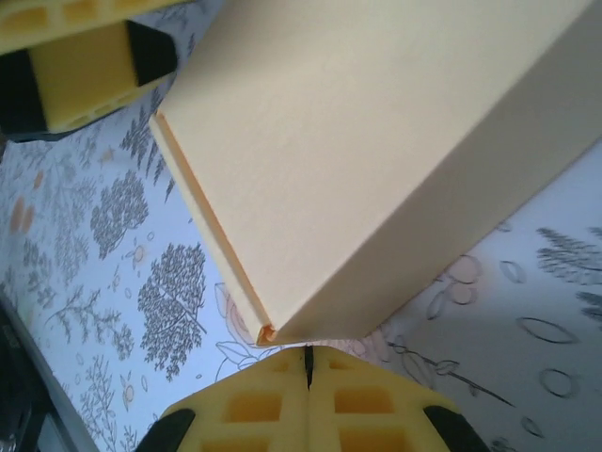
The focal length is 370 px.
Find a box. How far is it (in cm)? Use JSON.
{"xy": [345, 141], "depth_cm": 7.8}
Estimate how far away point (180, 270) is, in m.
0.177
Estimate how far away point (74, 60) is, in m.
0.148
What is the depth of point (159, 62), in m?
0.162
